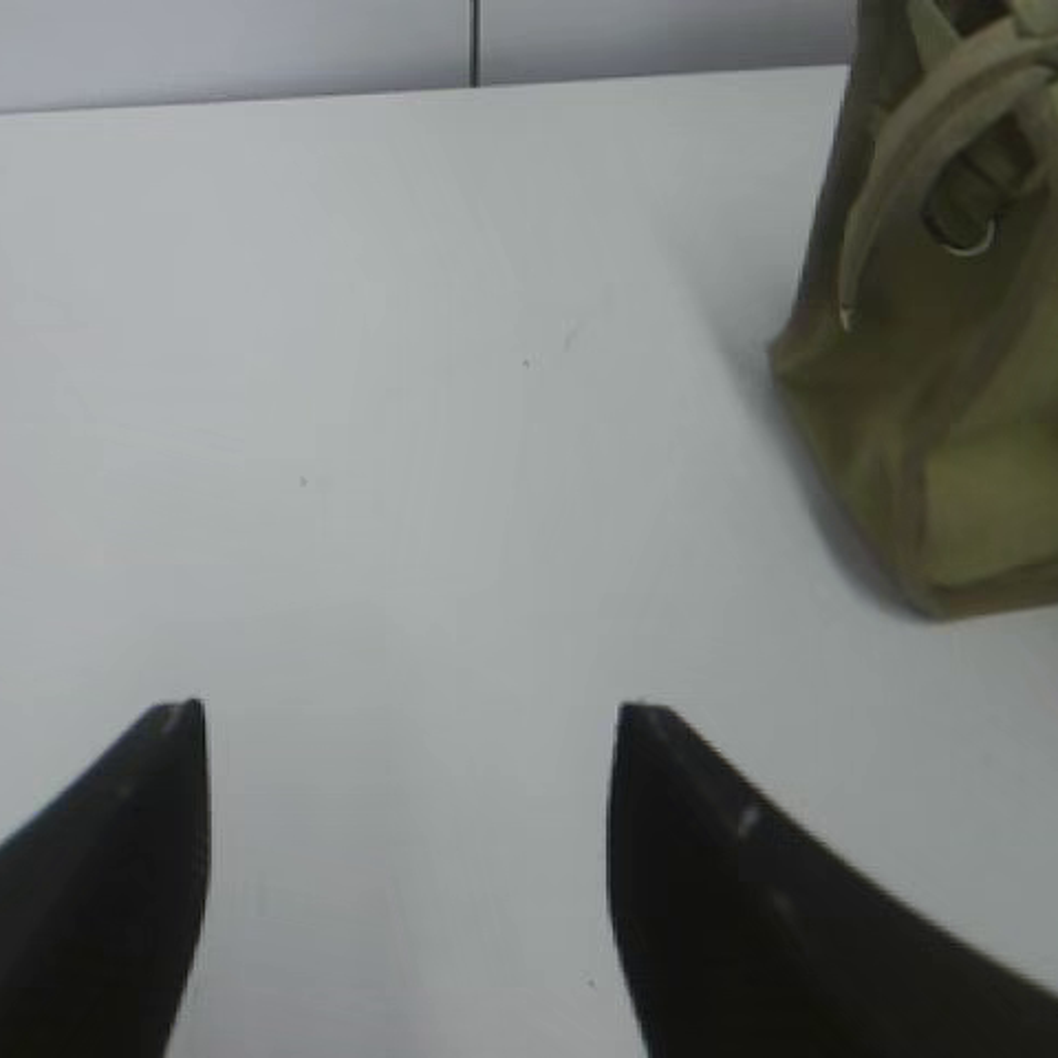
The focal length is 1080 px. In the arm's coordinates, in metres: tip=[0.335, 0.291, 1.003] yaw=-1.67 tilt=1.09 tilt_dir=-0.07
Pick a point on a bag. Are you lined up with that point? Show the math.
Bag: at (931, 358)
Going straight down, the gripper lands: below the picture
Error right in the picture ≈ 0.186 m
Error up in the picture ≈ 0.248 m
Picture right, in the arm's axes = (cos(yaw), sin(yaw)) = (cos(-1.67), sin(-1.67)) = (-0.099, -0.995)
Picture up, in the arm's axes = (-sin(yaw), cos(yaw)) = (0.995, -0.099)
Move = error right · picture right + error up · picture up = 0.186 · (-0.099, -0.995) + 0.248 · (0.995, -0.099) = (0.228, -0.210) m
New position = tip + move = (0.335, 0.291) + (0.228, -0.210) = (0.563, 0.081) m
Length of the move = √(0.228² + (-0.210)²) = 0.310 m
Lined up (within 0.02 m)? 0.310 ≥ 0.02, so no
